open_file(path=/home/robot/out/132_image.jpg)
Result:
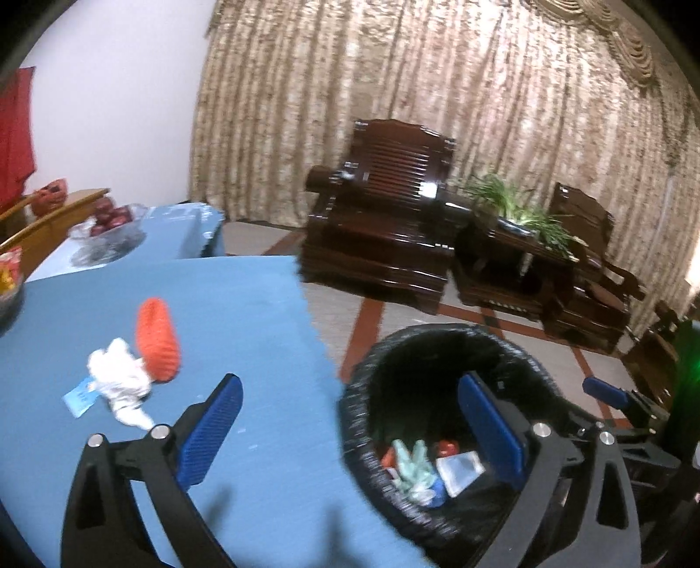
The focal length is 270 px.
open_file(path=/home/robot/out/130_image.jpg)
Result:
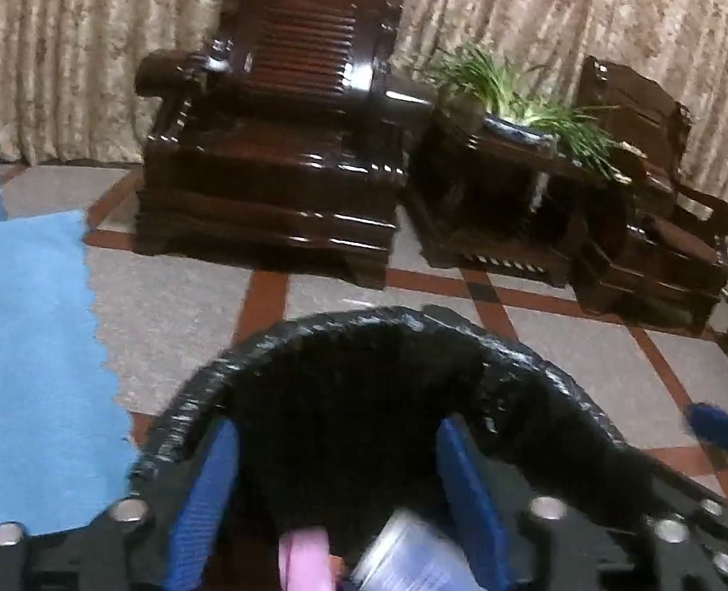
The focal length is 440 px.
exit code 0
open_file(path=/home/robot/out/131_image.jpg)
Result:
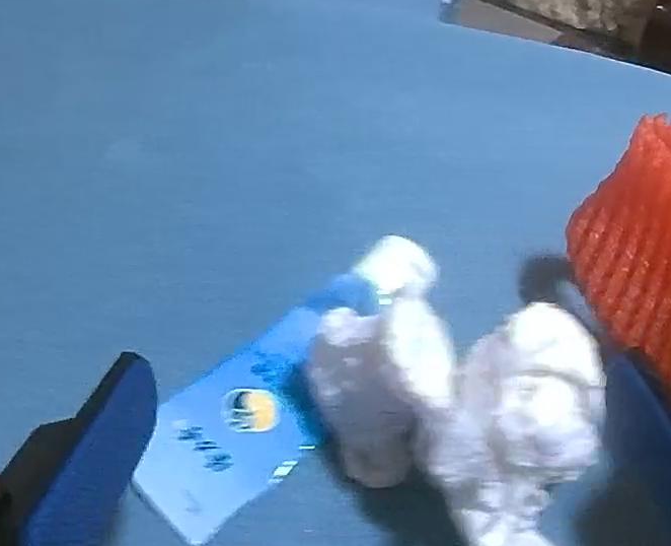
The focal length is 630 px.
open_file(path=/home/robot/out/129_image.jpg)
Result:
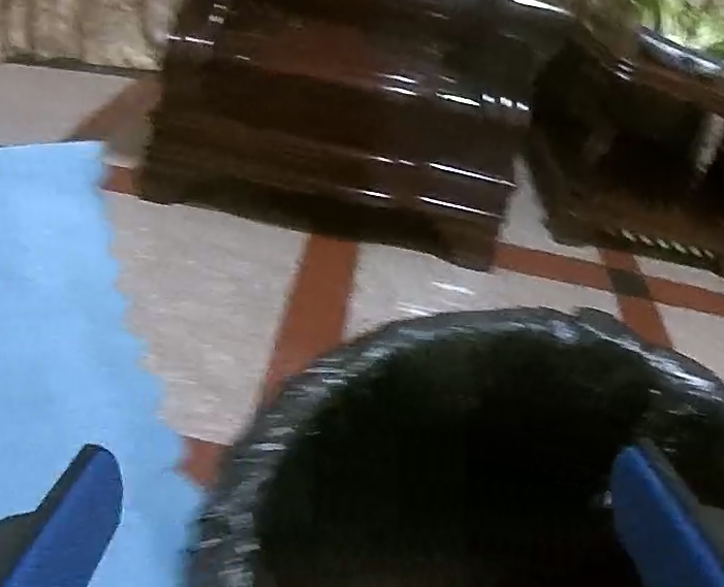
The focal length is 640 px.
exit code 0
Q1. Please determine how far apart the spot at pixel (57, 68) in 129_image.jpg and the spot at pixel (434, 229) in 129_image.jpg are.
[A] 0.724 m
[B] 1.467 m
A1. B

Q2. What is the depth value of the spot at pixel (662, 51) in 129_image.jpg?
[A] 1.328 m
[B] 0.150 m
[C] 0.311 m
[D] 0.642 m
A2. A

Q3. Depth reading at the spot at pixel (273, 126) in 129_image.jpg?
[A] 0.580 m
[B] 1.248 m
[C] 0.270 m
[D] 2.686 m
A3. B

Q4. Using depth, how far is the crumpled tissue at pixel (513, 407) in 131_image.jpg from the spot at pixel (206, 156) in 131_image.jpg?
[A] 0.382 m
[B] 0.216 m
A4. B

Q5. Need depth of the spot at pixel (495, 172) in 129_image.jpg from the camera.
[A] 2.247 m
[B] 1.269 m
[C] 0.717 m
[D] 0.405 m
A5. B

